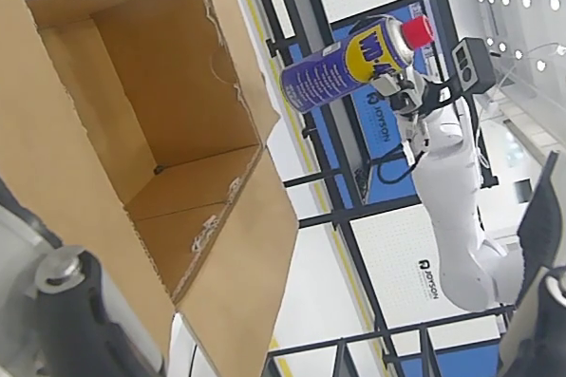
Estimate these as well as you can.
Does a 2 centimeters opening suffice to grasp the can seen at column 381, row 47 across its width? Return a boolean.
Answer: false
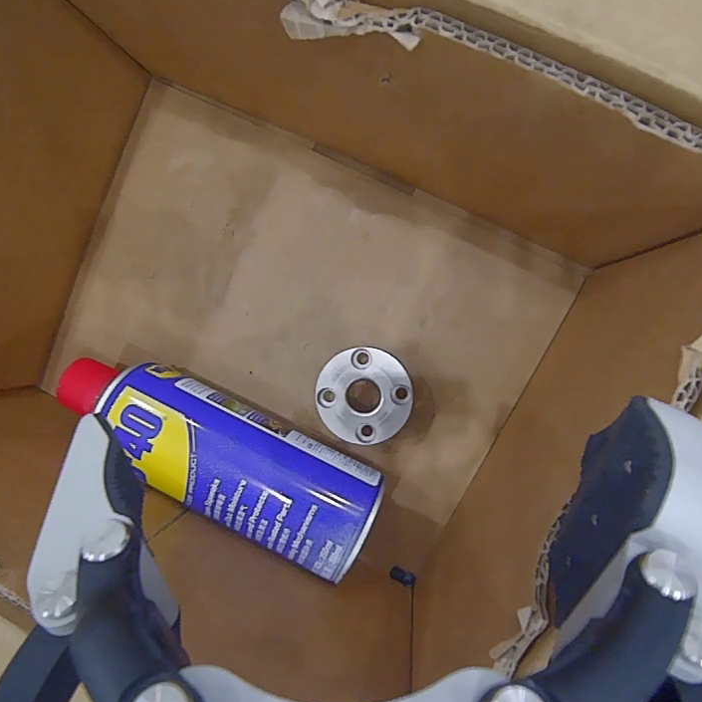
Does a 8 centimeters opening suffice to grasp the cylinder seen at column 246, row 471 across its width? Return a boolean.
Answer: true
